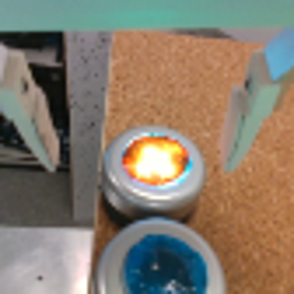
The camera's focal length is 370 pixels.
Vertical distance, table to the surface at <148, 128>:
3.9 cm
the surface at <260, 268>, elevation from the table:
0.0 cm
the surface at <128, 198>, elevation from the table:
3.5 cm
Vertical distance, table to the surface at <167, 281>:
4.6 cm
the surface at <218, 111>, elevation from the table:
0.0 cm
